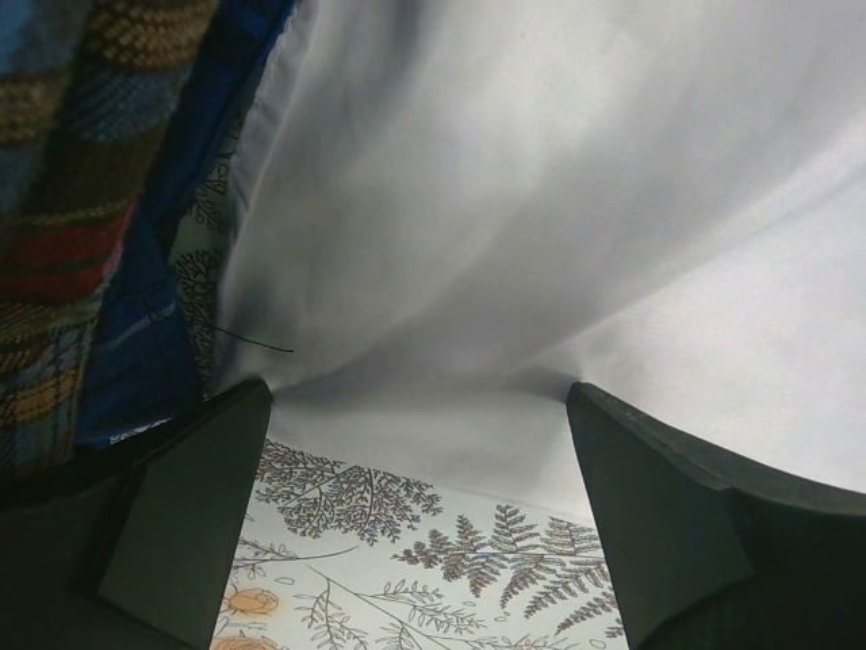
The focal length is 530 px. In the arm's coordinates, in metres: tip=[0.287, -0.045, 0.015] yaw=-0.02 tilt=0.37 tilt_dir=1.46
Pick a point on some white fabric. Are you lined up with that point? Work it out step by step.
White fabric: pixel (609, 192)
Going straight down, the gripper lands at: (417, 390)
Gap right in the picture ≈ 0.044 m
Gap up in the picture ≈ 0.057 m
Picture right, in the arm's axes = (cos(yaw), sin(yaw)) = (cos(-0.02), sin(-0.02)) = (1.000, -0.020)
Picture up, in the arm's axes = (-sin(yaw), cos(yaw)) = (0.020, 1.000)
Move = gap right × picture right + gap up × picture up = 0.044 × (1.000, -0.020) + 0.057 × (0.020, 1.000) = (0.045, 0.056) m
Goal = tip + move = (0.287, -0.045) + (0.045, 0.056) = (0.332, 0.011) m
Length of the move = √(0.045² + 0.056²) = 0.072 m
Lined up (within 0.02 m)? 0.072 ≥ 0.02, so no
